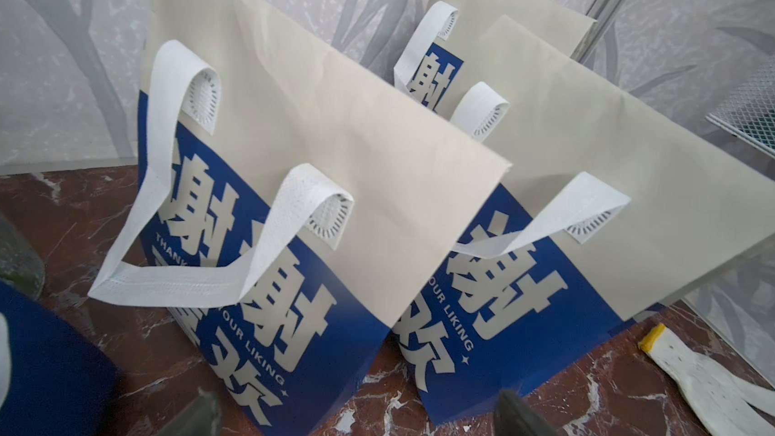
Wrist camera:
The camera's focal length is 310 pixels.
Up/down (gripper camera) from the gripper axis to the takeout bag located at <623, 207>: up
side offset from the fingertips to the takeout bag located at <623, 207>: right by 14.1 centimeters
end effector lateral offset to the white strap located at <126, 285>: left by 12.6 centimeters
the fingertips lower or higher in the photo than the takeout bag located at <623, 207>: lower
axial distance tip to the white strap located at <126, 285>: 7.6 centimeters
